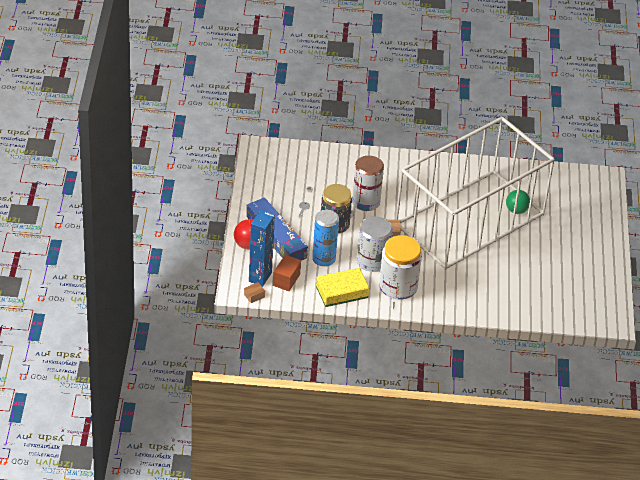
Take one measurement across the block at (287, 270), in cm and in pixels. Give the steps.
True span ≈ 7.1 cm
Edges: (279, 287), (294, 258)
Span in pixels = √((294 − 279)² + (287 − 258)²) = 33 px
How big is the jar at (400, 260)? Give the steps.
True span ≈ 13.9 cm
Edges: (396, 298), (404, 236)
Span in pixels = √((404 − 396)² + (298 − 236)²) = 63 px
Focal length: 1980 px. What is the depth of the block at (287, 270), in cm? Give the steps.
Depth = focal length × true span ÷ span in pixels = 1980 × 7.1 ÷ 33 = 426.0 cm
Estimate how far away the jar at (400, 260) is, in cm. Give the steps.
Depth = focal length × true span ÷ span in pixels = 1980 × 13.9 ÷ 63 = 436.9 cm
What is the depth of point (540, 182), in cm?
466.9
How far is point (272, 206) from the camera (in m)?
4.505
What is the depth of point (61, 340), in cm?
514.6
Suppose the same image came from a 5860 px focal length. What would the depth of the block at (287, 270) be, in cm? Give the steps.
Depth = focal length × true span ÷ span in pixels = 5860 × 7.1 ÷ 33 = 1260.8 cm
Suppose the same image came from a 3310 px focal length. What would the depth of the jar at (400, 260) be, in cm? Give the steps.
Depth = focal length × true span ÷ span in pixels = 3310 × 13.9 ÷ 63 = 730.3 cm
